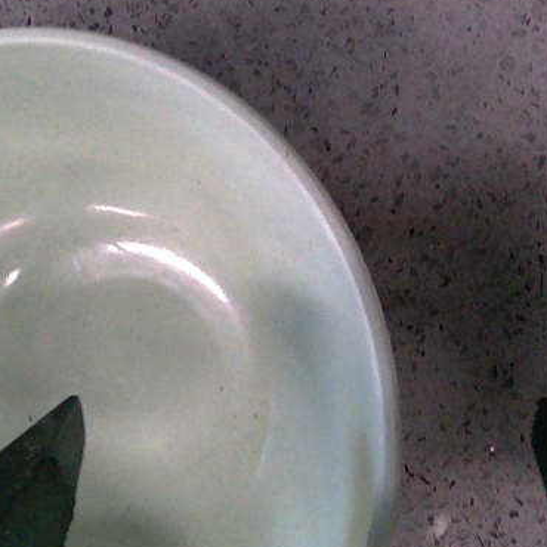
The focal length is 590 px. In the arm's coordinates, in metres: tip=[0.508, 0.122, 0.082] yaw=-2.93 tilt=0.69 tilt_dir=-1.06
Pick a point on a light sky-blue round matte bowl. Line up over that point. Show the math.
Light sky-blue round matte bowl: at (30, 218)
Going straight down, the gripper lands at: (323, 397)
Offset right in the picture: about -0.070 m
Offset up in the picture: about 0.043 m
Picture right, in the arm's axes = (cos(yaw), sin(yaw)) = (cos(-2.93), sin(-2.93)) = (-0.978, -0.210)
Picture up, in the arm's axes = (-sin(yaw), cos(yaw)) = (0.210, -0.978)
Move = offset right * picture right + offset up * picture up = -0.070 * (-0.978, -0.210) + 0.043 * (0.210, -0.978) = (0.077, -0.027) m
Goal = tip + move = (0.508, 0.122) + (0.077, -0.027) = (0.585, 0.095) m
Length of the move = sqrt(0.077^2 + (-0.027)^2) = 0.082 m
Already lined up (within 0.02 m)? 0.082 >= 0.02, so no
